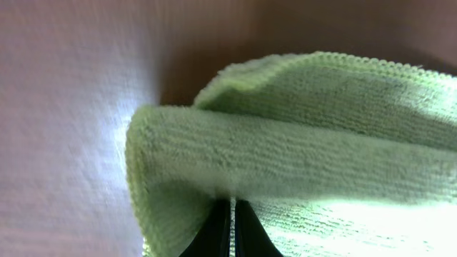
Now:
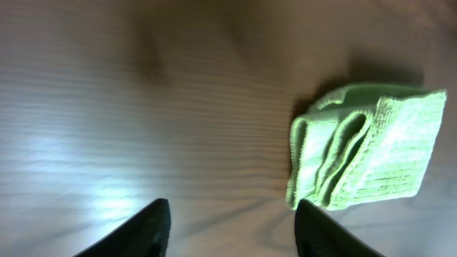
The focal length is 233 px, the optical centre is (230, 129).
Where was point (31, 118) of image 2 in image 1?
[97, 204]
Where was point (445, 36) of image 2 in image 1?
out of view
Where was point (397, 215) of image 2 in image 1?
out of view
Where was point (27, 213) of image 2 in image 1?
out of view
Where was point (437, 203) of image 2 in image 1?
out of view
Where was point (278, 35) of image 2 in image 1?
out of view
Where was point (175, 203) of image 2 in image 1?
out of view
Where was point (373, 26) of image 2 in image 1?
out of view
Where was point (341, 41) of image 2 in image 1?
out of view
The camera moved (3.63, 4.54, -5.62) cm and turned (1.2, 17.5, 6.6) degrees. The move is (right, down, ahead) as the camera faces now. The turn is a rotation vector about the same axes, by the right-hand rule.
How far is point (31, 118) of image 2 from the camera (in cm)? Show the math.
In image 1: (97, 204)
Lens distortion: small
Corrected for the turn = (97, 204) rotated by (-1.2, -17.5, -6.6) degrees = (-9, 255)
Parallax in y = 255 - 118 = 137 px
Pixels from centre = 255 - 129 = 126 px
Depth = (focal length · move down - pixels from centre · move ahead) / parallax = (233 · 4.54 - 126 · (-5.62)) / 137 = (1057.82 - (-708.12)) / 137 = 1765.94 / 137 = 12.9 cm
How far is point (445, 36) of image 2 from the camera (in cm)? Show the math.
In image 1: out of view, so can't triangulate
Depth by eye ≈ 25.0 cm
